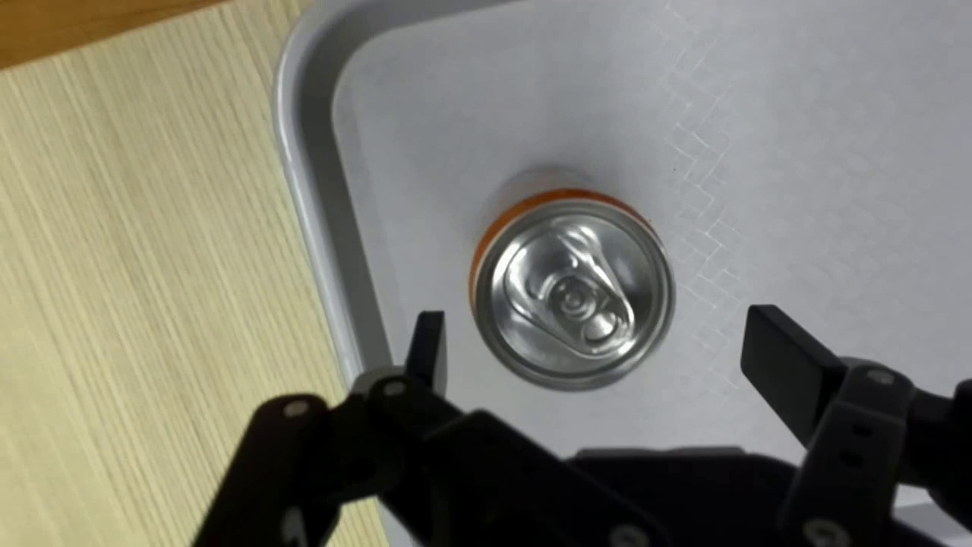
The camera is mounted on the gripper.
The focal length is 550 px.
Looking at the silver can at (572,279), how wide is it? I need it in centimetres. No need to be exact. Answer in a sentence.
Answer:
To grasp the silver can at (572,279), the gripper must open about 5 cm.
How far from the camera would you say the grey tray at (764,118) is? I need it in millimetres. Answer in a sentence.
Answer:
In camera coordinates, the grey tray at (764,118) has a depth of 234 mm.
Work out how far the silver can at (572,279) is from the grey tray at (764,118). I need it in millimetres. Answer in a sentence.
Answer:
In the real scene, the silver can at (572,279) and the grey tray at (764,118) are separated by 144 mm, point to point.
